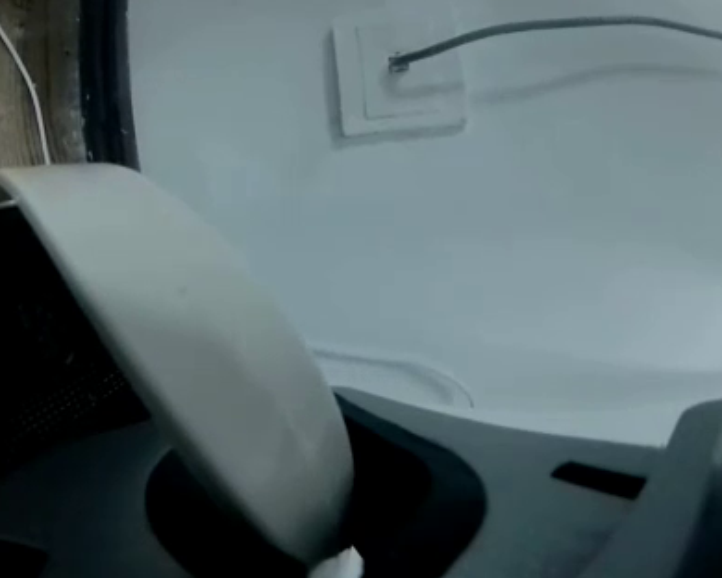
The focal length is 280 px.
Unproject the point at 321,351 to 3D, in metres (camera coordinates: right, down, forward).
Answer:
(-0.035, 0.057, 0.251)

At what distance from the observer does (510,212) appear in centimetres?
18.0

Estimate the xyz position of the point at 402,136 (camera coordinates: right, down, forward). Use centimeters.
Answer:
(3.1, -10.1, 17.2)

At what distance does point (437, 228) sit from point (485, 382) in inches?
5.45

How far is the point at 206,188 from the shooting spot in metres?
0.212

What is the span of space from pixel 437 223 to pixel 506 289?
0.071 meters

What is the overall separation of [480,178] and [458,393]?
0.580ft

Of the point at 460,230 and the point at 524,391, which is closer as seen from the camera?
the point at 460,230

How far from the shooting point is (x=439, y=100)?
0.159m

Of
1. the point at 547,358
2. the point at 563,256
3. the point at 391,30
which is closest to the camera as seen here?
the point at 391,30

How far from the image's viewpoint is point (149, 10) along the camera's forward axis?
145mm

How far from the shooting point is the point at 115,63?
16.7 cm

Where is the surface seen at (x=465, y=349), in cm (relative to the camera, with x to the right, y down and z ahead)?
(8.4, 4.9, 22.5)

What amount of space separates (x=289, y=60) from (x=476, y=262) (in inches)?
7.92

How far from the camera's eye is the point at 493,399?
240 millimetres

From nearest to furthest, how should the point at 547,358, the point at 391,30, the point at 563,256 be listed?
the point at 391,30
the point at 563,256
the point at 547,358

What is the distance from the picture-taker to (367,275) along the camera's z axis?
0.216 metres

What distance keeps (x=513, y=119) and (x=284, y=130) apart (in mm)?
161

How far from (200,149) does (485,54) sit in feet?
0.769

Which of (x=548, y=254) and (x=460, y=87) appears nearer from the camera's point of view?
(x=460, y=87)

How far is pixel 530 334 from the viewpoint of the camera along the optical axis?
8.27 inches

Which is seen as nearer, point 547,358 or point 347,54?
point 347,54

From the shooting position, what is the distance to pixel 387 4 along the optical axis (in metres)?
0.134
